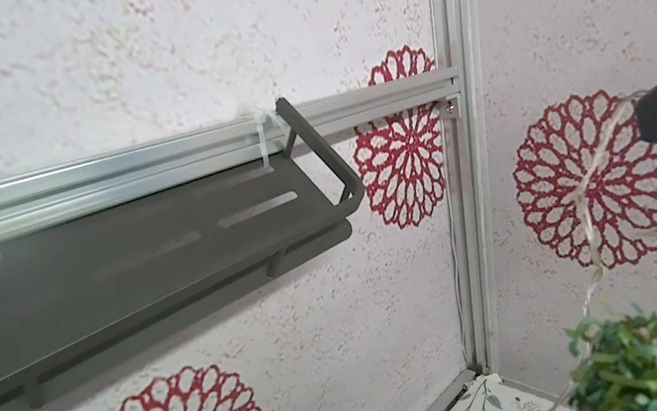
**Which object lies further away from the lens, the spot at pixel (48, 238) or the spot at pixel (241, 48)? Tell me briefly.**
The spot at pixel (241, 48), by depth.

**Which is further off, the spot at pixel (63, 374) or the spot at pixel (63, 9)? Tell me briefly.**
The farther one is the spot at pixel (63, 9).

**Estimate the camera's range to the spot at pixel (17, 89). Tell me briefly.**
Around 32.3 centimeters.

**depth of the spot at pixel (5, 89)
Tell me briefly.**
Around 31.9 centimeters.

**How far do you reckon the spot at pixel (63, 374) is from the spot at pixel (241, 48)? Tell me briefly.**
~25.5 centimeters

